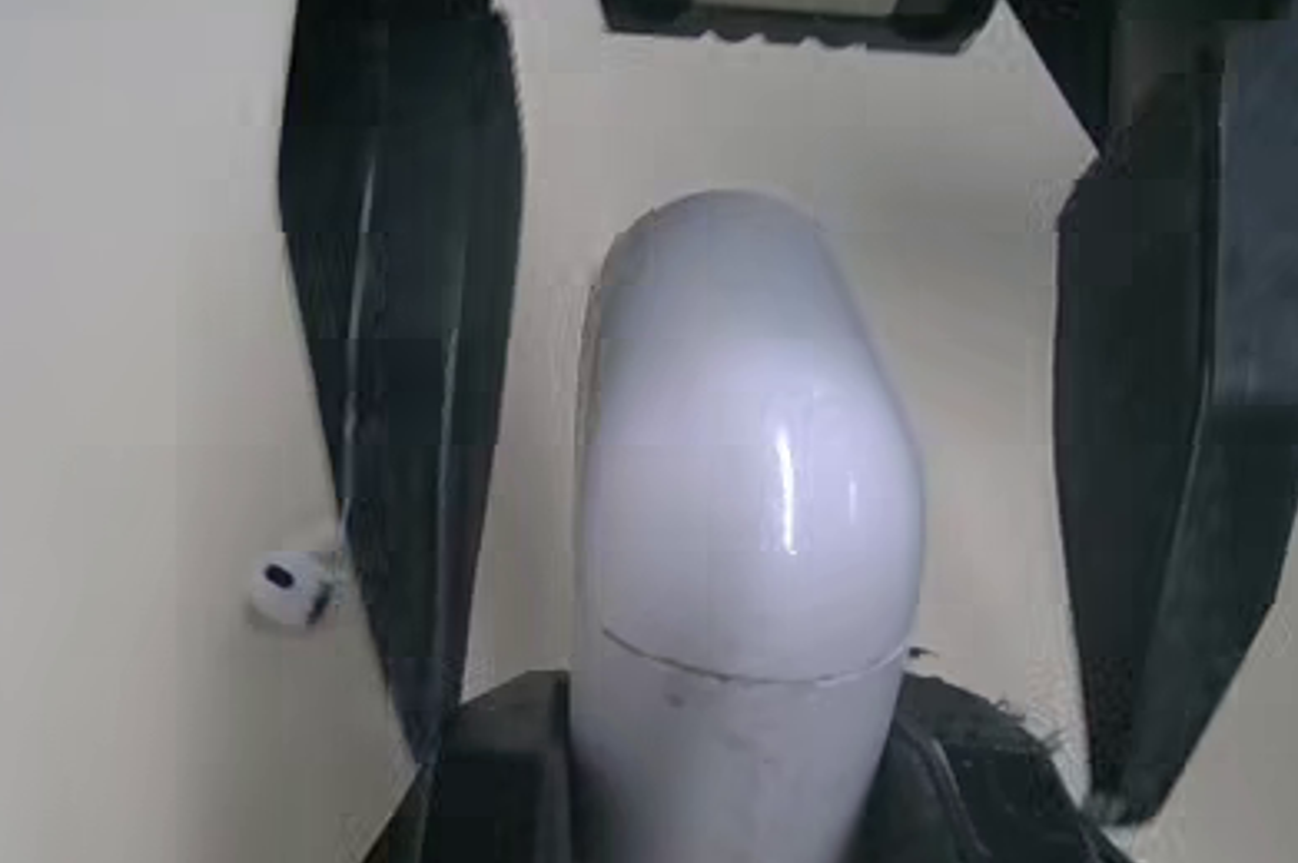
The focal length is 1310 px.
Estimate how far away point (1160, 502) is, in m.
0.09
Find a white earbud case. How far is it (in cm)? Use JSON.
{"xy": [748, 536], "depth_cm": 7.0}
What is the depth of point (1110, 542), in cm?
9.2
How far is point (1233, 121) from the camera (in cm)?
8.6
